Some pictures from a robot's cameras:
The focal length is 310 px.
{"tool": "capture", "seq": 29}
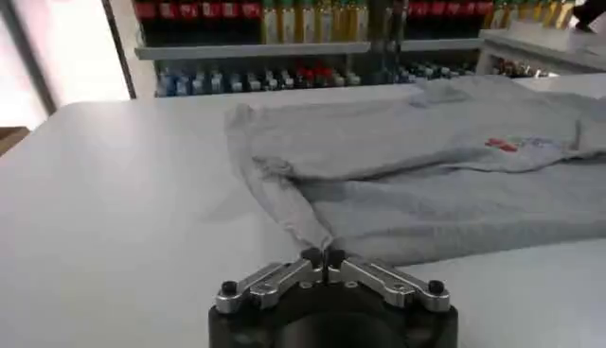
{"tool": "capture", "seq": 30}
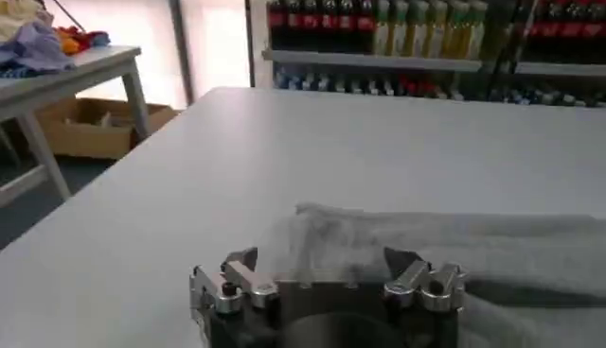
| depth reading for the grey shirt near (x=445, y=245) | 26 centimeters |
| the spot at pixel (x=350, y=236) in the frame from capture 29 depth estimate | 23 centimeters |
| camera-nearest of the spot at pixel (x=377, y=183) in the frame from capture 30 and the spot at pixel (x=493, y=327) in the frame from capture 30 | the spot at pixel (x=493, y=327) in the frame from capture 30 |
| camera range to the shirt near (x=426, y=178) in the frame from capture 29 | 32 centimeters |
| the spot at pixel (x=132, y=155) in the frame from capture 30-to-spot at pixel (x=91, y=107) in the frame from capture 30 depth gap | 176 centimeters |
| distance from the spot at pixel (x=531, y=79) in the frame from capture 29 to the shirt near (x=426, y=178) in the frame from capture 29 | 50 centimeters |
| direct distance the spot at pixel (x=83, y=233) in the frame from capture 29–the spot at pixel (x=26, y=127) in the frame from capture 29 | 194 centimeters |
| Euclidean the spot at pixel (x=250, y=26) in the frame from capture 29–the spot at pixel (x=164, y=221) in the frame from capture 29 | 111 centimeters |
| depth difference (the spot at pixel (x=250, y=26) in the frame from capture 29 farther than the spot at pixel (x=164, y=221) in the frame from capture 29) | 92 centimeters |
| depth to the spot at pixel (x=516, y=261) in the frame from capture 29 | 23 centimeters |
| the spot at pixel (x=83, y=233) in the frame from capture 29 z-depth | 25 centimeters |
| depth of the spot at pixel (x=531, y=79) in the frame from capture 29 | 63 centimeters |
